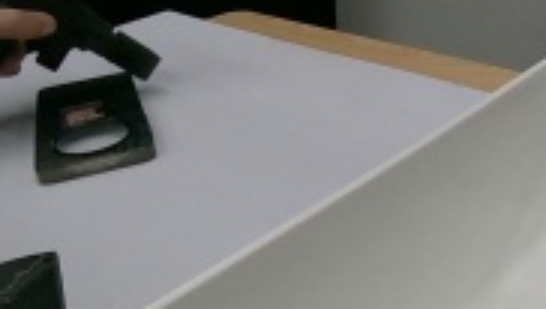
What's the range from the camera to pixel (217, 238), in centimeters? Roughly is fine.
Close to 35 cm.
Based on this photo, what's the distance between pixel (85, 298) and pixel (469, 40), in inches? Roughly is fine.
Best guess: 61 in.
